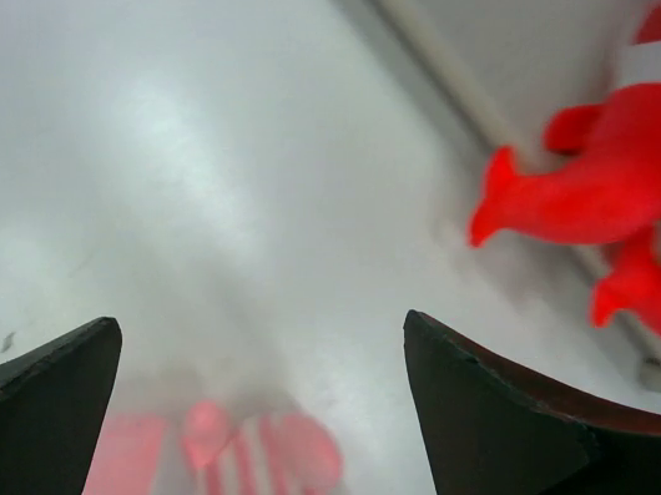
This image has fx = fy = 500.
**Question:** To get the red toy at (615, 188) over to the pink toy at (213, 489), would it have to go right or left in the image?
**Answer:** Left

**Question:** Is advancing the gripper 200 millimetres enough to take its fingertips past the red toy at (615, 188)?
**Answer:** Yep

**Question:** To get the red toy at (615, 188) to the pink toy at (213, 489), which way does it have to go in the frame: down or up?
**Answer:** Down

